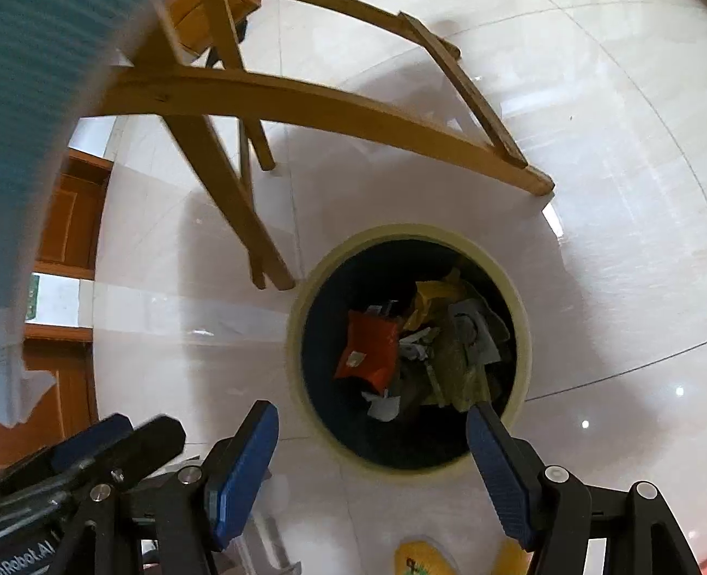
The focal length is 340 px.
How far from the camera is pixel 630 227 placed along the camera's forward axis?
0.39m

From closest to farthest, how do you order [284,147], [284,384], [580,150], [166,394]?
[580,150] < [284,384] < [284,147] < [166,394]

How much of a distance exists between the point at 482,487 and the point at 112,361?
5.131ft

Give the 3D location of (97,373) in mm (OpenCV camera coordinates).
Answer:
(-1390, 414, 1384)

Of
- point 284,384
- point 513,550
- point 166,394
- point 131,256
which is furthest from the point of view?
point 131,256

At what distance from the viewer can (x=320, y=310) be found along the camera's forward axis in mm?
356

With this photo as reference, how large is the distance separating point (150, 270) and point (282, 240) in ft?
2.28

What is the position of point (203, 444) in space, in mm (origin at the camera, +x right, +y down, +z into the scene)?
(-429, 427, 800)

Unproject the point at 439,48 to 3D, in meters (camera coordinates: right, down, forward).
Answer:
(0.128, -0.386, 0.425)

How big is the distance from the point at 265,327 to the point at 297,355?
16.39 inches

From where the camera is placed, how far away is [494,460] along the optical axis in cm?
8.3

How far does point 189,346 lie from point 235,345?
0.717 ft

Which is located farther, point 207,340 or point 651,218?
point 207,340

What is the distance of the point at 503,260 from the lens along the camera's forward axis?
1.602ft

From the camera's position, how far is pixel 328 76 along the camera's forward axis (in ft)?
2.53

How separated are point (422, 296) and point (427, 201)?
10.68 inches

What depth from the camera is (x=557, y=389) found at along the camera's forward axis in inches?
16.39

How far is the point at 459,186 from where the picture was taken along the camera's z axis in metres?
0.54

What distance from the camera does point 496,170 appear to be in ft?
1.17

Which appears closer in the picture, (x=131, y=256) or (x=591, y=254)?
(x=591, y=254)

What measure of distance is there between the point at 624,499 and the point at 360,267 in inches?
12.47

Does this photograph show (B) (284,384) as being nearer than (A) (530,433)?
No

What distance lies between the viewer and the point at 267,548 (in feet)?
1.92
